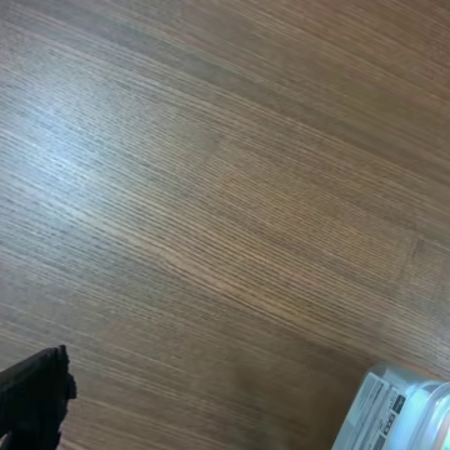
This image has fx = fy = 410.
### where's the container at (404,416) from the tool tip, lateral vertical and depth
right 7 cm / down 11 cm / forward 8 cm

